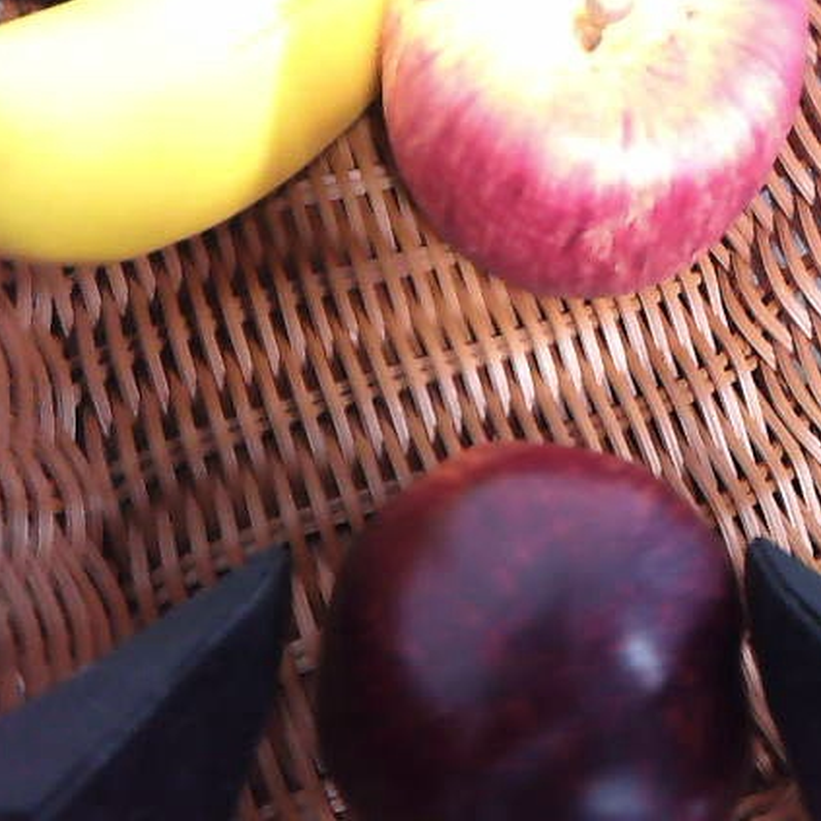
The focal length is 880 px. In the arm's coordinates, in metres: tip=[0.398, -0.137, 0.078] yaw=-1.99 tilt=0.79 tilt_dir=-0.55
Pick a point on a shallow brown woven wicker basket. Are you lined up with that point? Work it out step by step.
Shallow brown woven wicker basket: at (526, 394)
Where the gripper would land if lowered vertically: (528, 568)
Offset right in the image ≈ 0.005 m
Offset up in the image ≈ 0.042 m
Image right, in the arm's axes = (cos(yaw), sin(yaw)) = (cos(-1.99), sin(-1.99)) = (-0.407, -0.913)
Image up, in the arm's axes = (-sin(yaw), cos(yaw)) = (0.913, -0.407)
Move = offset right · image right + offset up · image up = 0.005 · (-0.407, -0.913) + 0.042 · (0.913, -0.407) = (0.036, -0.022) m
Goal = tip + move = (0.398, -0.137) + (0.036, -0.022) = (0.434, -0.159) m
Distance to move = √(0.036² + (-0.022)²) = 0.042 m
Lined up (within 0.02 m)? 0.042 ≥ 0.02, so no
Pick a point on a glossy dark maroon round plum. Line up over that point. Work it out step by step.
Glossy dark maroon round plum: at (536, 635)
Where the gripper would land if lowered vertically: (528, 568)
Offset right in the image ≈ -0.001 m
Offset up in the image ≈ -0.012 m
Image right, in the arm's axes = (cos(yaw), sin(yaw)) = (cos(-1.99), sin(-1.99)) = (-0.407, -0.913)
Image up, in the arm's axes = (-sin(yaw), cos(yaw)) = (0.913, -0.407)
Move = offset right · image right + offset up · image up = -0.001 · (-0.407, -0.913) + (-0.012) · (0.913, -0.407) = (-0.011, 0.006) m
Goal = tip + move = (0.398, -0.137) + (-0.011, 0.006) = (0.387, -0.131) m
Distance to move = √((-0.011)² + 0.006²) = 0.013 m
Lined up already (within 0.02 m)? 0.013 < 0.02, so yes
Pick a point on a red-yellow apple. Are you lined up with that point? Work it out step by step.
Red-yellow apple: at (594, 74)
Where the gripper would land if lowered vertically: (528, 568)
Offset right in the image ≈ 0.007 m
Offset up in the image ≈ 0.065 m
Image right, in the arm's axes = (cos(yaw), sin(yaw)) = (cos(-1.99), sin(-1.99)) = (-0.407, -0.913)
Image up, in the arm's axes = (-sin(yaw), cos(yaw)) = (0.913, -0.407)
Move = offset right · image right + offset up · image up = 0.007 · (-0.407, -0.913) + 0.065 · (0.913, -0.407) = (0.056, -0.033) m
Goal = tip + move = (0.398, -0.137) + (0.056, -0.033) = (0.454, -0.170) m
Distance to move = √(0.056² + (-0.033)²) = 0.065 m
Lined up (within 0.02 m)? 0.065 ≥ 0.02, so no
